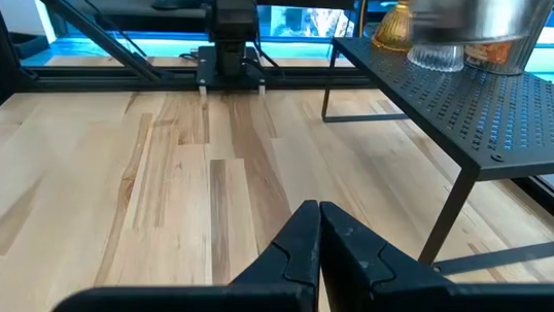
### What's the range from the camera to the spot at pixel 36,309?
About 27.2 centimetres from the camera.

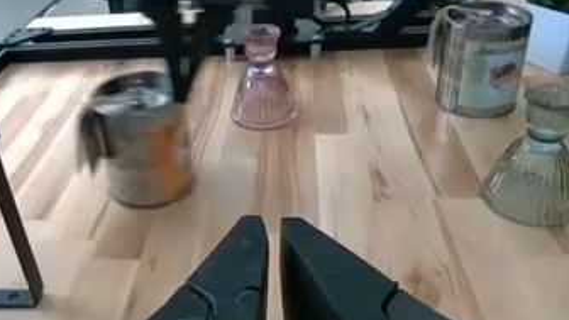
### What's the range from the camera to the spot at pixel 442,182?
About 46.9 centimetres from the camera.

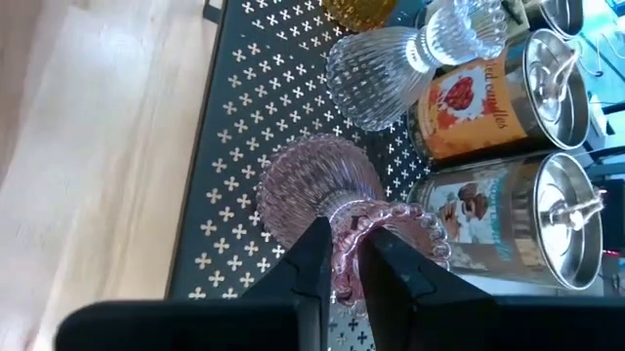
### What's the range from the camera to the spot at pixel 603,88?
About 302.9 centimetres from the camera.

